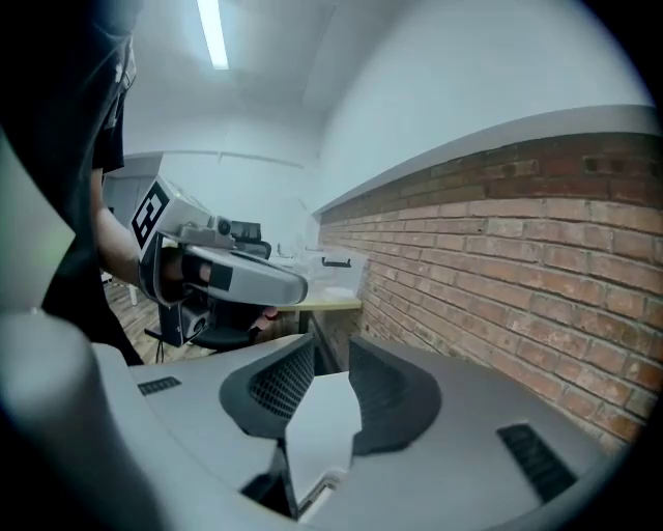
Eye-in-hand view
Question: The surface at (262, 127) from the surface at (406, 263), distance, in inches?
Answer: ~103.6 in

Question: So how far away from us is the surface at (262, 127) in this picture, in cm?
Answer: ~173.4 cm

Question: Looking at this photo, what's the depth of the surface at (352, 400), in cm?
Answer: ~28.6 cm

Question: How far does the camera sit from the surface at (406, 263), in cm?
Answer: ~66.2 cm

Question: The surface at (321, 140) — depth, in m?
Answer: ~2.031 m

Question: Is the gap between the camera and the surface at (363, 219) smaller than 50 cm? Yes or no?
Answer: no

